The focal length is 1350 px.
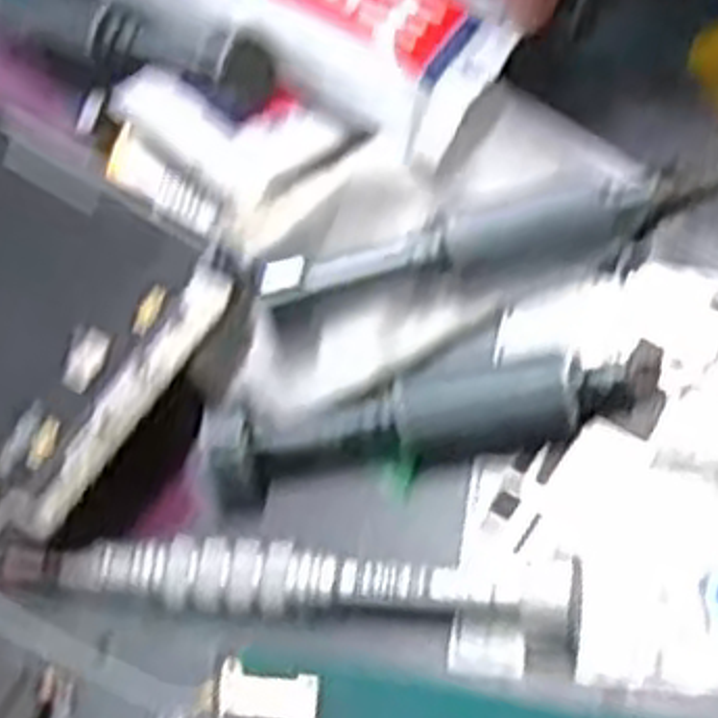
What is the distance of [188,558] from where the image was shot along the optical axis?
0.262m

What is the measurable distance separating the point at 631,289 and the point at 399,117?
0.060m

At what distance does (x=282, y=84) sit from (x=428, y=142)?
0.036m

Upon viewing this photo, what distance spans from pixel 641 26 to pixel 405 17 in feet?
0.198

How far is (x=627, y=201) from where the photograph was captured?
11.03 inches

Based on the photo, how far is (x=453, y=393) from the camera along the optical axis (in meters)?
0.262

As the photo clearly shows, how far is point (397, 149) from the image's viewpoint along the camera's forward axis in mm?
283

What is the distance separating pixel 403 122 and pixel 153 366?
73 millimetres

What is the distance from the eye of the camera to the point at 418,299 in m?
0.280

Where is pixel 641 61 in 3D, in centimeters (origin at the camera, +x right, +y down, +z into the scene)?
(6.5, -6.8, 30.6)

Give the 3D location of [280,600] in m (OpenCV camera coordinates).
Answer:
(-0.014, 0.045, 0.256)

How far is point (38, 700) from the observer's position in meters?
0.260

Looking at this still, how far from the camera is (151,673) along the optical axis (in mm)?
263

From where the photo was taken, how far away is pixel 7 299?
0.909 feet

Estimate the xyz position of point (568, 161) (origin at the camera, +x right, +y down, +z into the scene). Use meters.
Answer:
(0.045, -0.042, 0.287)

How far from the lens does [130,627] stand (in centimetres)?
26.8

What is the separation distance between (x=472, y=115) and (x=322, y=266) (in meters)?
0.053

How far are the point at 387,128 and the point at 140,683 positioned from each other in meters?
0.122
